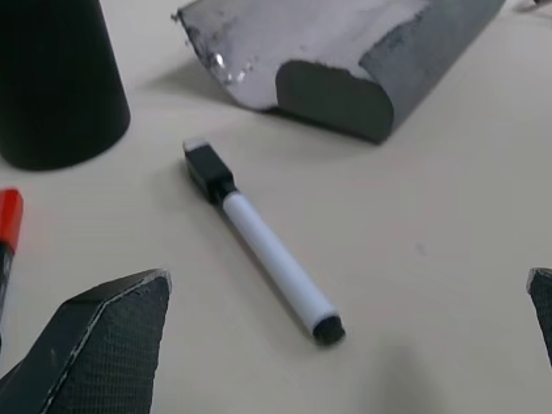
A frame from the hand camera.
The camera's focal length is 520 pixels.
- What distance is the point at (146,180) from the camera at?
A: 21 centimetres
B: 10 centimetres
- A
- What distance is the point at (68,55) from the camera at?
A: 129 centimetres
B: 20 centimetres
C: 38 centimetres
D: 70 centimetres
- B
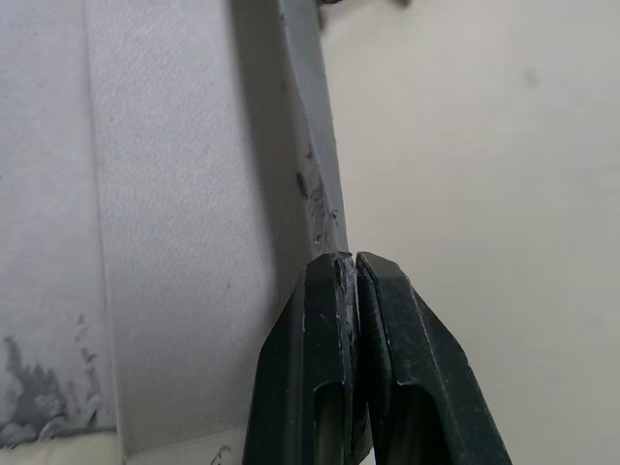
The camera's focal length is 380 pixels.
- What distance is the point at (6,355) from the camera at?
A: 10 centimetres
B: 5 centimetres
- A
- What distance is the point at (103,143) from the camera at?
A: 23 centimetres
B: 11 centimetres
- B
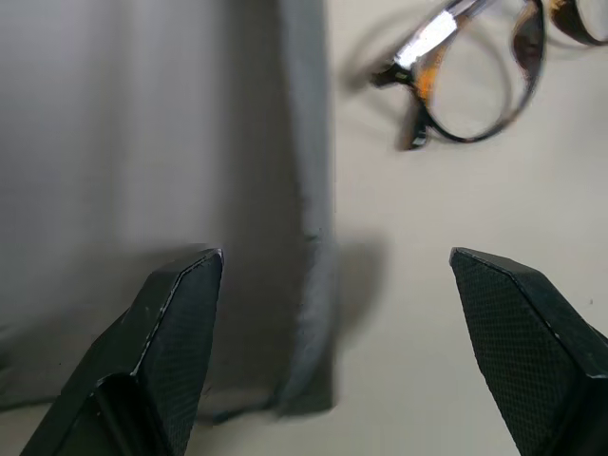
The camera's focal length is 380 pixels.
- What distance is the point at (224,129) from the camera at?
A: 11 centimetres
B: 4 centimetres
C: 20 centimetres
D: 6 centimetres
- A
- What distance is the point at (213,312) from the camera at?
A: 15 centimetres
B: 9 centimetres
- B
